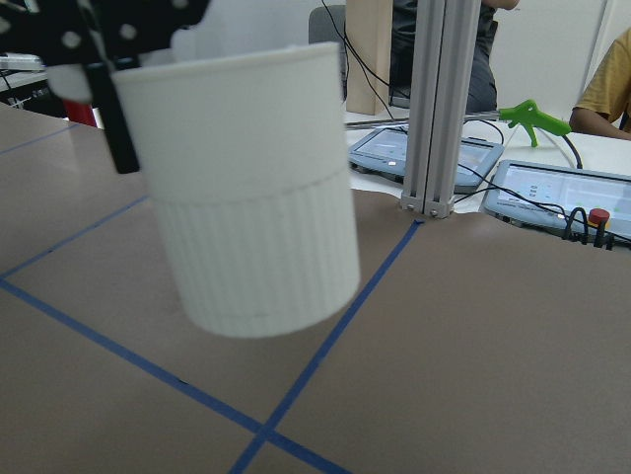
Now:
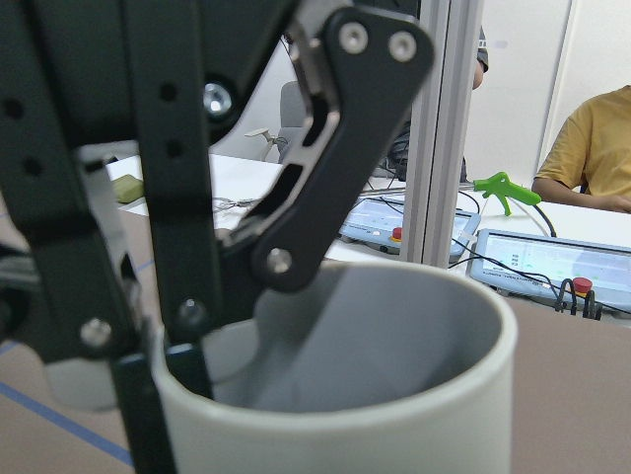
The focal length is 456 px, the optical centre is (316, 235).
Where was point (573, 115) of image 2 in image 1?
[621, 37]
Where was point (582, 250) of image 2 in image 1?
[605, 182]
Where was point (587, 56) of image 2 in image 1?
out of view
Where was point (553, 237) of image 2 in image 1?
[578, 168]
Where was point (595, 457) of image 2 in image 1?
[573, 375]
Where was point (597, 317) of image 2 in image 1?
[609, 247]
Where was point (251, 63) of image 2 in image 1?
out of view
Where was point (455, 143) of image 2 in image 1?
[461, 62]
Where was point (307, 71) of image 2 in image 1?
out of view
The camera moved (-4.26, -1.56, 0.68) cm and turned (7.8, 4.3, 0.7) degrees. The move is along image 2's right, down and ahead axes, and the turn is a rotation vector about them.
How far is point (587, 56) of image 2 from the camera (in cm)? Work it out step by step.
In image 1: out of view, so can't triangulate
Depth by eye ≈ 202.6 cm
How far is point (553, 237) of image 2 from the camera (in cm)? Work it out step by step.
In image 1: (578, 168)
Lens distortion: small
With the camera's turn undone = (578, 168) rotated by (-7.8, -4.3, -0.7) degrees = (531, 229)
Parallax in x = 531 - 553 = -22 px
Pixels from centre = 531 - 316 = 215 px
Depth = (focal length · move right - pixels from centre · move ahead) / parallax = (456 · (-4.26) - 215 · 0.68) / (-22) = (-1942.56 - 146.2) / (-22) = -2088.76 / (-22) = 94.9 cm
